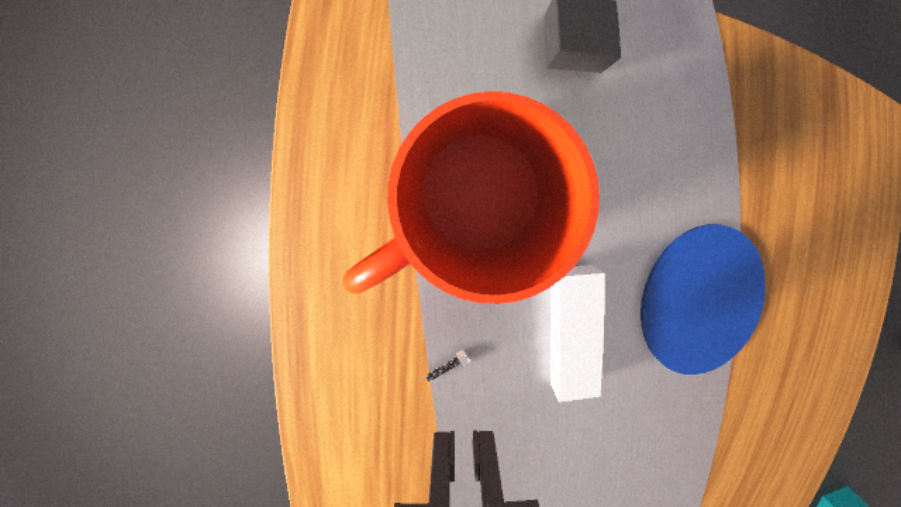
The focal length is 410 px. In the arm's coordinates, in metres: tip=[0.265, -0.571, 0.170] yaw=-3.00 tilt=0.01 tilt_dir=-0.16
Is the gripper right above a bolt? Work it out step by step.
Bolt: pixel (449, 365)
Where the gripper would land: (462, 370)
Gap right in the image: about -0.007 m
Gap up in the image: about 0.006 m
Image right, in the arm's axes = (cos(yaw), sin(yaw)) = (cos(-3.00), sin(-3.00)) = (-0.990, -0.141)
Image up, in the arm's axes = (-sin(yaw), cos(yaw)) = (0.141, -0.990)
Move = gap right * image right + gap up * image up = -0.007 * (-0.990, -0.141) + 0.006 * (0.141, -0.990) = (0.008, -0.005) m
New position = tip + move = (0.265, -0.571) + (0.008, -0.005) = (0.273, -0.576) m
Length of the move = sqrt(0.008^2 + (-0.005)^2) = 0.009 m
Lined up (within 0.02 m)? 0.009 < 0.02, so yes
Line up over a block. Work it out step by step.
Block: pixel (577, 334)
Where the gripper would land: (462, 370)
Gap right in the image: about 0.062 m
Gap up in the image: about 0.030 m
Image right, in the arm's axes = (cos(yaw), sin(yaw)) = (cos(-3.00), sin(-3.00)) = (-0.990, -0.141)
Image up, in the arm's axes = (-sin(yaw), cos(yaw)) = (0.141, -0.990)
Move = gap right * image right + gap up * image up = 0.062 * (-0.990, -0.141) + 0.030 * (0.141, -0.990) = (-0.057, -0.038) m
New position = tip + move = (0.265, -0.571) + (-0.057, -0.038) = (0.208, -0.609) m
Length of the move = sqrt((-0.057)^2 + (-0.038)^2) = 0.069 m
Lined up to begin with (within 0.02 m)? 0.069 >= 0.02, so no
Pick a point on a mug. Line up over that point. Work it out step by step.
Mug: pixel (487, 200)
Where the gripper would land: (462, 370)
Gap right in the image: about 0.015 m
Gap up in the image: about 0.100 m
Image right, in the arm's axes = (cos(yaw), sin(yaw)) = (cos(-3.00), sin(-3.00)) = (-0.990, -0.141)
Image up, in the arm's axes = (-sin(yaw), cos(yaw)) = (0.141, -0.990)
Move = gap right * image right + gap up * image up = 0.015 * (-0.990, -0.141) + 0.100 * (0.141, -0.990) = (-0.001, -0.101) m
New position = tip + move = (0.265, -0.571) + (-0.001, -0.101) = (0.264, -0.672) m
Length of the move = sqrt((-0.001)^2 + (-0.101)^2) = 0.101 m
Lined up to begin with (within 0.02 m)? 0.101 >= 0.02, so no
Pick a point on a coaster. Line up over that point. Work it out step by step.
Coaster: pixel (703, 299)
Where the gripper would land: (462, 370)
Gap right in the image: about 0.152 m
Gap up in the image: about 0.039 m
Image right, in the arm's axes = (cos(yaw), sin(yaw)) = (cos(-3.00), sin(-3.00)) = (-0.990, -0.141)
Image up, in the arm's axes = (-sin(yaw), cos(yaw)) = (0.141, -0.990)
Move = gap right * image right + gap up * image up = 0.152 * (-0.990, -0.141) + 0.039 * (0.141, -0.990) = (-0.145, -0.060) m
New position = tip + move = (0.265, -0.571) + (-0.145, -0.060) = (0.120, -0.631) m
Length of the move = sqrt((-0.145)^2 + (-0.060)^2) = 0.157 m
Lined up to begin with (within 0.02 m)? 0.157 >= 0.02, so no
